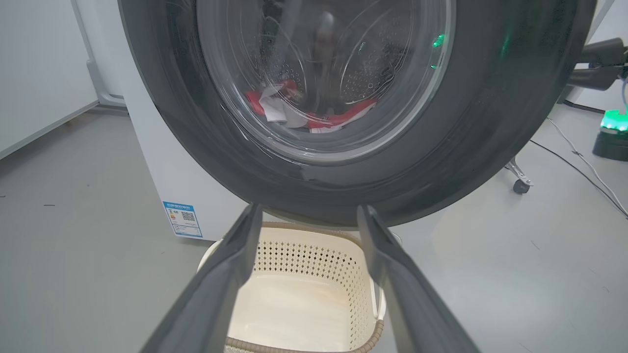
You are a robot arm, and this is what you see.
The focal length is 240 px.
Operator: Estimate the camera's range to pixel x=134, y=317. Reply in plain English.
Robot: Pixel x=134, y=317 sits about 431 millimetres away.
Operator: What's the camera depth reading for pixel x=130, y=339? Reply in plain English.
Robot: About 403 millimetres from the camera.
Operator: How far does the camera sit from pixel x=50, y=297? Reply in plain English.
Robot: 433 millimetres from the camera.
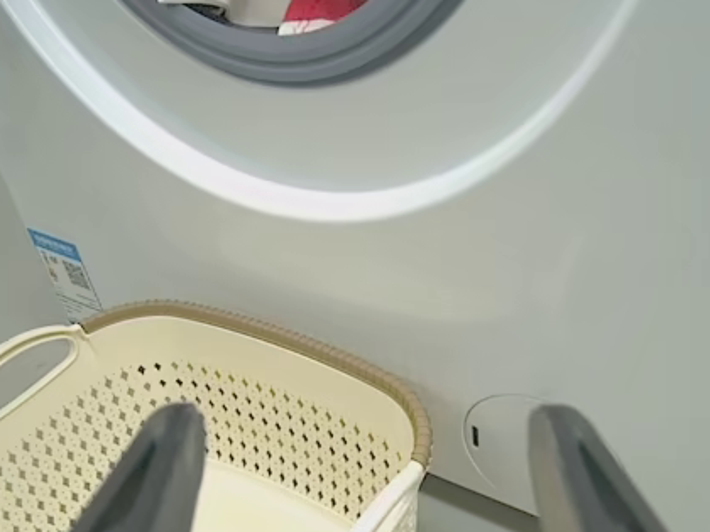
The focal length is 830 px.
Operator: Estimate the camera's range to pixel x=151, y=389. Reply in plain English.
Robot: Pixel x=151, y=389 sits about 590 millimetres away.
Operator: What's the camera depth reading for pixel x=435, y=294? Reply in plain English.
Robot: About 476 millimetres from the camera.
Operator: How far does the camera sit from pixel x=266, y=86? Reply in plain English.
Robot: 494 millimetres from the camera.
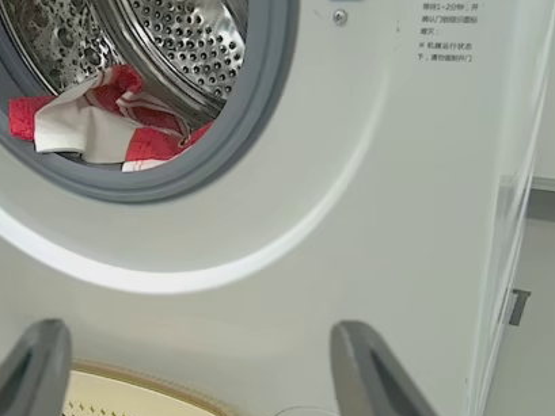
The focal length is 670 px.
Operator: Estimate the camera's range to pixel x=422, y=228. Reply in plain English.
Robot: Pixel x=422, y=228 sits about 433 millimetres away.
Operator: What's the camera depth reading for pixel x=285, y=184? Reply in plain English.
Robot: About 473 millimetres from the camera.
Operator: How far does the camera sit from pixel x=6, y=241? Reply in plain English.
Robot: 577 millimetres from the camera.
